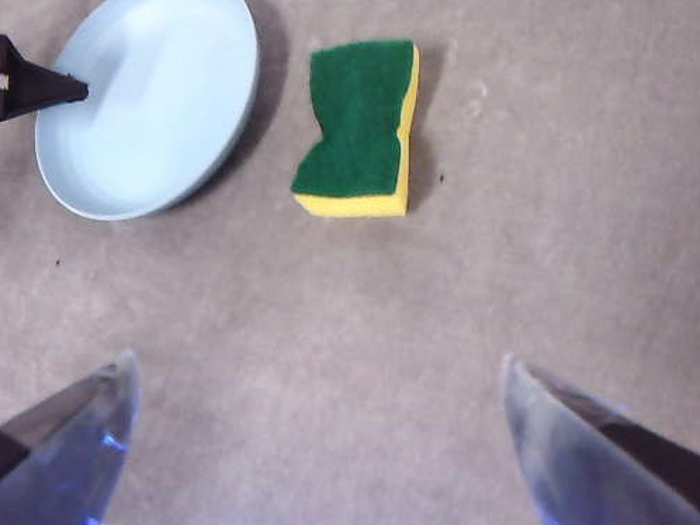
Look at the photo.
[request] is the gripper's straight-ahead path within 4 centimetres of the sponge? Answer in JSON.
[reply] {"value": true}
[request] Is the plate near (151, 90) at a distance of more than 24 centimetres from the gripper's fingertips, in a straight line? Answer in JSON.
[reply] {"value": true}
